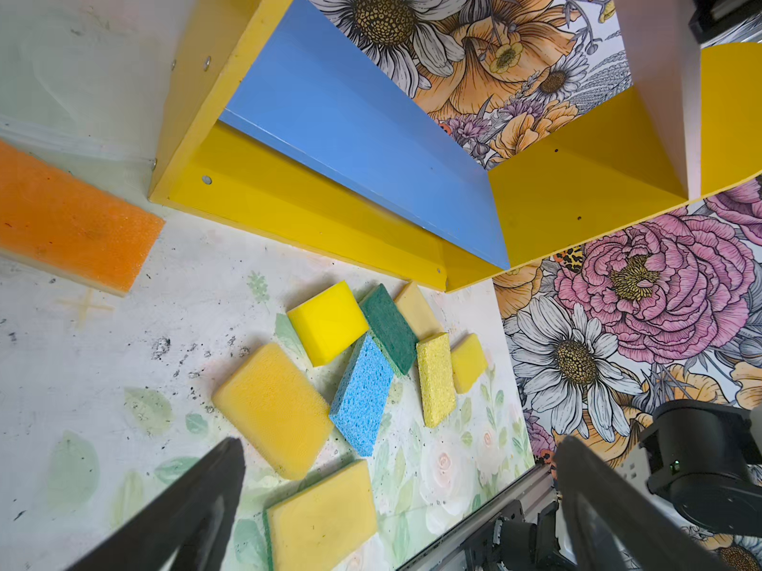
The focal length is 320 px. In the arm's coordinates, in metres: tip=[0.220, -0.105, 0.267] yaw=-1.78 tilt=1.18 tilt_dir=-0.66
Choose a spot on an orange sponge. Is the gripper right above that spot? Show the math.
Orange sponge: at (51, 213)
Spot straight below the gripper: (150, 469)
Error right in the image ≈ -0.116 m
Error up in the image ≈ 0.152 m
Image right, in the arm's axes = (cos(yaw), sin(yaw)) = (cos(-1.78), sin(-1.78)) = (-0.208, -0.978)
Image up, in the arm's axes = (-sin(yaw), cos(yaw)) = (0.978, -0.208)
Move = error right × image right + error up × image up = -0.116 × (-0.208, -0.978) + 0.152 × (0.978, -0.208) = (0.173, 0.082) m
Goal = tip + move = (0.220, -0.105) + (0.173, 0.082) = (0.393, -0.023) m
Length of the move = √(0.173² + 0.082²) = 0.191 m
Lined up (within 0.02 m)? 0.191 ≥ 0.02, so no
